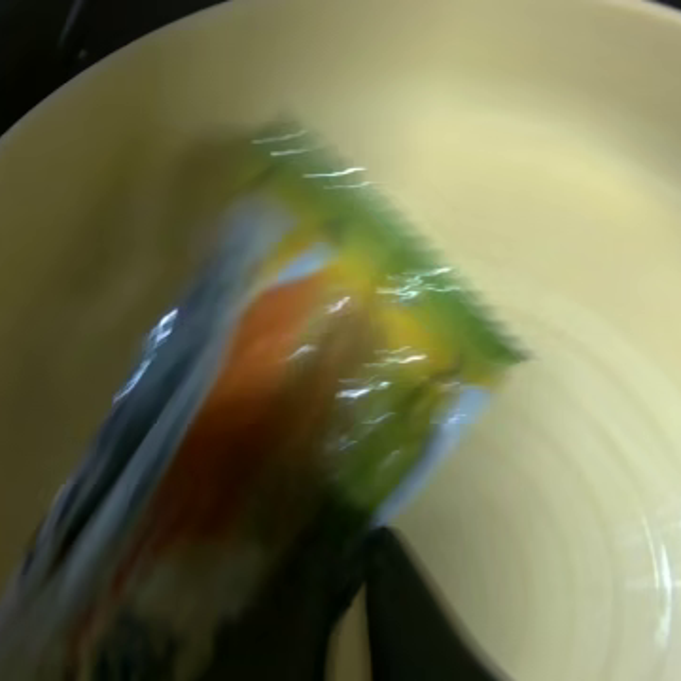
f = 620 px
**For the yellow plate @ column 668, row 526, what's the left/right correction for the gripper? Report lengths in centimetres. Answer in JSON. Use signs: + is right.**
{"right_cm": 5.4}

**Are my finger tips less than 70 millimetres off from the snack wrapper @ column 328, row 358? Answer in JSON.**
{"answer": true}

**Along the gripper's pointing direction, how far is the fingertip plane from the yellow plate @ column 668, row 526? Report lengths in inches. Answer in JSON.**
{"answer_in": 0.2}

